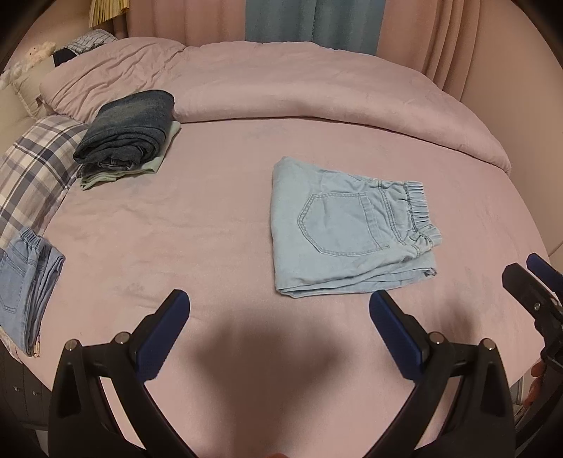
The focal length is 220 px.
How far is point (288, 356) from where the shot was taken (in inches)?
8.33

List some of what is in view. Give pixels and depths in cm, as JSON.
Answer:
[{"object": "pink bed", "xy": [211, 229], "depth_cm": 28.5}]

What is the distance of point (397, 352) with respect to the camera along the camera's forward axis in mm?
73

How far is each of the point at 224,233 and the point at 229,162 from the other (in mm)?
129

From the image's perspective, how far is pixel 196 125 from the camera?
0.404m

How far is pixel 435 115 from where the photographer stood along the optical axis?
1.423 feet

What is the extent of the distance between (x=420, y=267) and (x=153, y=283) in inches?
14.02

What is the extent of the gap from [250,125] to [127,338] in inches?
17.11

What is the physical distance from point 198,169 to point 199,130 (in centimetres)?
13.1

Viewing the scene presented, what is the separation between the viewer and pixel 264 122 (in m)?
0.416

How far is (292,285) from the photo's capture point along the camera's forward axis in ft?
0.781

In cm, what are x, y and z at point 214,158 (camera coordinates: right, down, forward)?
(-11.2, -12.6, 34.3)

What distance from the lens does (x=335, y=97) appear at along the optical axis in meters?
0.397

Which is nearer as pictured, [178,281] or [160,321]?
[160,321]

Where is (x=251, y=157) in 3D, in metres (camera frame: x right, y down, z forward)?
(-0.049, -0.126, 0.349)

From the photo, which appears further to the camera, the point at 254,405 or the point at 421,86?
the point at 421,86

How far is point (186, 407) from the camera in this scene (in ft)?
0.546

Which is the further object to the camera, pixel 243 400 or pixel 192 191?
pixel 192 191
